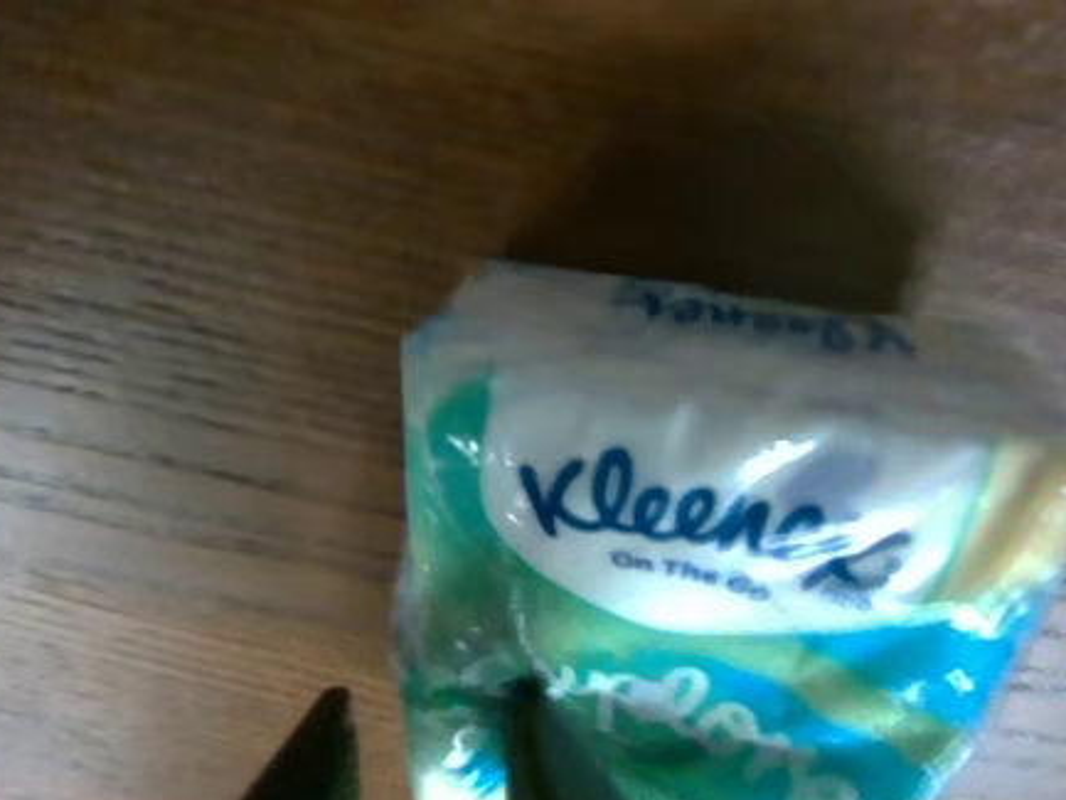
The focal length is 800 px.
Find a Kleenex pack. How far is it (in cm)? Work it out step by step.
Location: (752, 496)
Edges: (406, 559), (1042, 605)
Size in the image = √((1042 - 406)² + (605 - 559)²) = 638 px
Real size ≈ 5.9 cm
Distance = focal length · real size / size in the image = 800 · 5.9 / 638 = 7.4 cm
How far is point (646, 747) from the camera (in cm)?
8.2
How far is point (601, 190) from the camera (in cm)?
8.0
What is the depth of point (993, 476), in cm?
6.5
